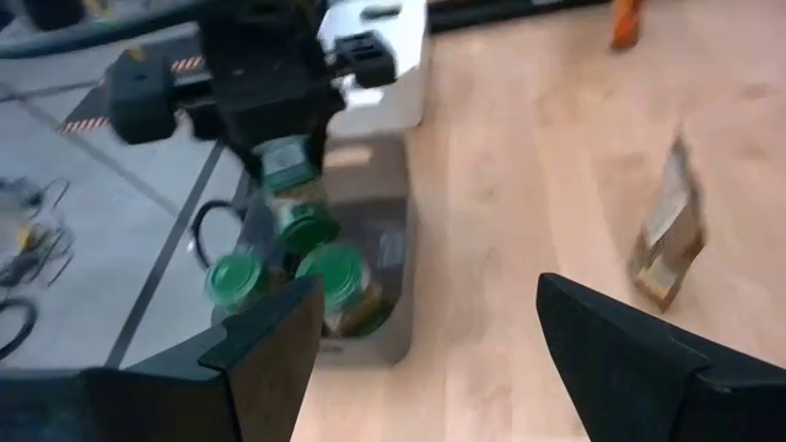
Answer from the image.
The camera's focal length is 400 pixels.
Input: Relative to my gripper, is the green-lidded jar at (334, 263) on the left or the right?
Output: It's left for the green-lidded jar at (334, 263).
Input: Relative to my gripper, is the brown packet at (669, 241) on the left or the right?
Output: It's right for the brown packet at (669, 241).
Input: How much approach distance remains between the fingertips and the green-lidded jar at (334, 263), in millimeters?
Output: The green-lidded jar at (334, 263) is 134mm ahead.
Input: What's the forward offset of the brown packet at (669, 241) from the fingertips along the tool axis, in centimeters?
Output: 13.3cm along the approach axis.
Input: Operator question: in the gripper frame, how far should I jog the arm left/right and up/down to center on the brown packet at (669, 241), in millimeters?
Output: You'd move 161mm right and 38mm down.
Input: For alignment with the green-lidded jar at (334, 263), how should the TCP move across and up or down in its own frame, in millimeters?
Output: Shift 50mm left and 54mm down.
